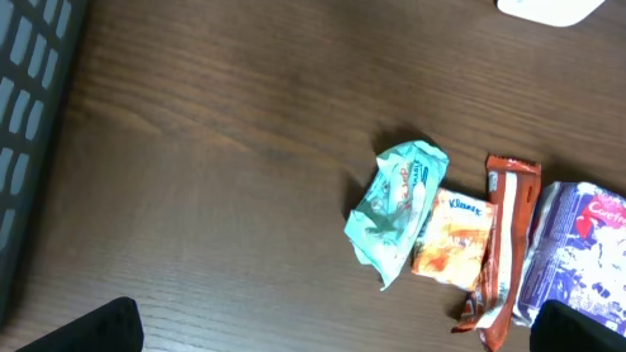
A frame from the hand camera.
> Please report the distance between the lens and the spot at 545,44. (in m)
~0.392 m
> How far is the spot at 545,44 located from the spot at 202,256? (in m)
~0.375 m
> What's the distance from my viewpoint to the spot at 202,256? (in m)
~0.329 m
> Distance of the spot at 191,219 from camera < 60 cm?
yes
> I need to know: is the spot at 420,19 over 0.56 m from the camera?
no
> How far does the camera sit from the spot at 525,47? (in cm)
~38.8 cm
